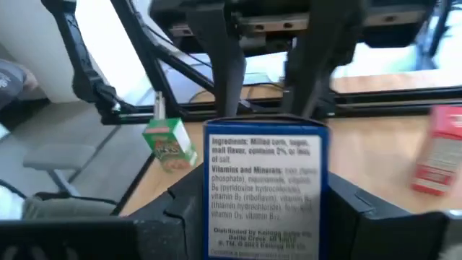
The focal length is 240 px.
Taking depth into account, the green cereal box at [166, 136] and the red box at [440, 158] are 439 millimeters apart.
